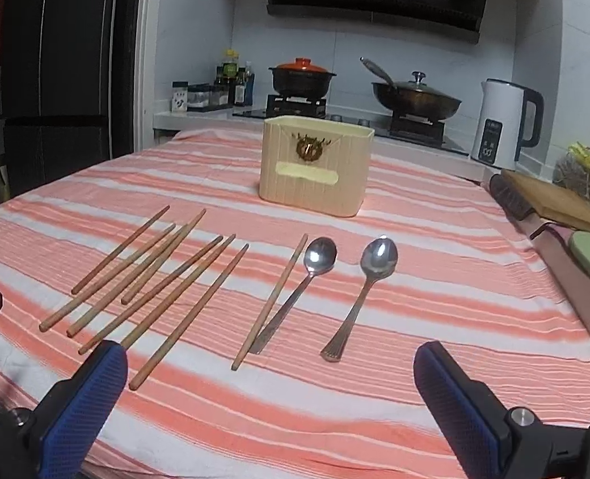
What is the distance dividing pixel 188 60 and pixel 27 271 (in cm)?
110.9

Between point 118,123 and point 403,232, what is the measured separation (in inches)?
38.78

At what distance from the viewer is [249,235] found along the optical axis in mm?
433

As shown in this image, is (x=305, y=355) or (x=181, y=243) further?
(x=181, y=243)

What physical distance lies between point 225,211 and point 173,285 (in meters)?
0.20

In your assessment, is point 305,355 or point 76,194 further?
point 76,194

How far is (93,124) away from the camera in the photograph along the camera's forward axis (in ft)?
3.48

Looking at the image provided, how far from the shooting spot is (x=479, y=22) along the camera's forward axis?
103.4 cm

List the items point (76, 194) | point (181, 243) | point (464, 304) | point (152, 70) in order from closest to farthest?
point (464, 304)
point (181, 243)
point (76, 194)
point (152, 70)

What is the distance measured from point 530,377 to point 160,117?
1.16 meters

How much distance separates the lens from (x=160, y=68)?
3.300 ft

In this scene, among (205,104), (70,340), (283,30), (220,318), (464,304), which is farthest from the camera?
(283,30)

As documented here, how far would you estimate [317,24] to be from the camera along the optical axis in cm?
131.3

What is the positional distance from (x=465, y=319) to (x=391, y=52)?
1326 millimetres

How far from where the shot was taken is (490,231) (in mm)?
512

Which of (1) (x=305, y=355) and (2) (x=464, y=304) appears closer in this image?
(1) (x=305, y=355)

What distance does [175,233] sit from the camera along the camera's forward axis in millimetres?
408

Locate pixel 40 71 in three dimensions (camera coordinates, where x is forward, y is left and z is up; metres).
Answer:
(1.043, 1.049, 0.714)

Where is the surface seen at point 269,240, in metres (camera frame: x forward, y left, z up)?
(0.424, 0.031, -0.001)

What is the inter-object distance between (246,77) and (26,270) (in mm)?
1335

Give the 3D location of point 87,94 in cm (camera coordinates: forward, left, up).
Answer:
(102.0, 74.1, 53.1)

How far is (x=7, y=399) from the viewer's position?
16.3cm

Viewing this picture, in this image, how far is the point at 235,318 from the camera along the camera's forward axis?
28.6 cm
